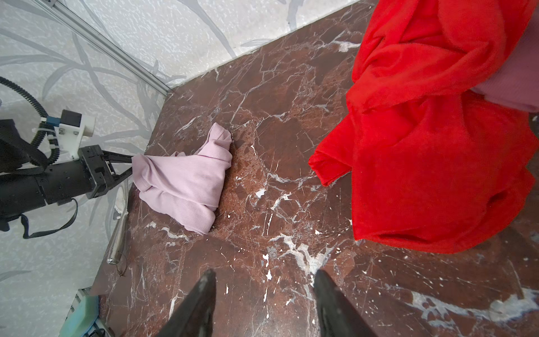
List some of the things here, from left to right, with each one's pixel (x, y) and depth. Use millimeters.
1. light green sponge: [80, 321]; 468 mm
2. red towel: [436, 165]; 175 mm

